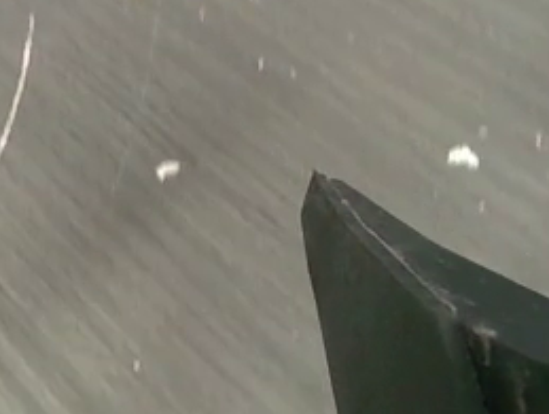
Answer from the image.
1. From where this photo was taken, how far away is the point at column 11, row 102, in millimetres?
approx. 325 millimetres
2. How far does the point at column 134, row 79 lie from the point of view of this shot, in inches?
approx. 12.9 inches
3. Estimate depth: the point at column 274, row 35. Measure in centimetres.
approx. 33.4 centimetres
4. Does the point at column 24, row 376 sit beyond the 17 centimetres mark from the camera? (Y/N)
Y
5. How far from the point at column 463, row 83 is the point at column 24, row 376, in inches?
approx. 7.5 inches
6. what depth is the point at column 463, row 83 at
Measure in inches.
approx. 12.7 inches
